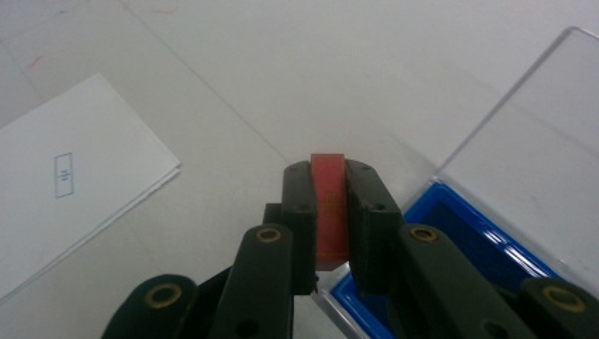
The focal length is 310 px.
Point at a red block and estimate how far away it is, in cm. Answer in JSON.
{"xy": [329, 211], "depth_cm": 9.4}
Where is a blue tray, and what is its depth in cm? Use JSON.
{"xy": [488, 247], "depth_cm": 14.7}
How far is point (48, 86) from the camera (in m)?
0.22
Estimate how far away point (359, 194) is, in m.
0.08
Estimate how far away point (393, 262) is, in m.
0.07
